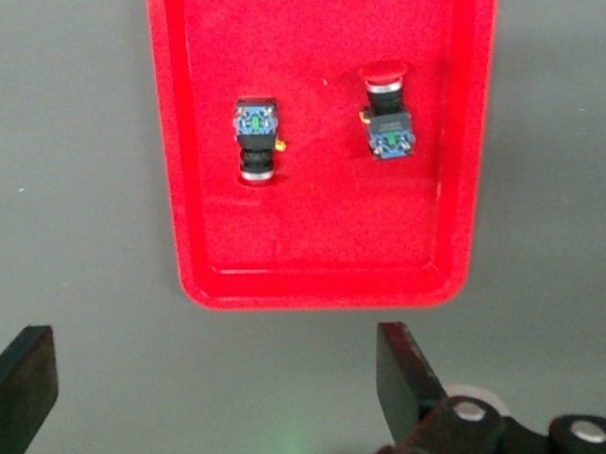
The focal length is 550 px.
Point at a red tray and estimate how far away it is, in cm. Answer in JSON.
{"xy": [278, 17], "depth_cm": 45.0}
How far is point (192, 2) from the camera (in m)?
0.449
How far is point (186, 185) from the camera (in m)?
0.490
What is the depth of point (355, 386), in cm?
59.0
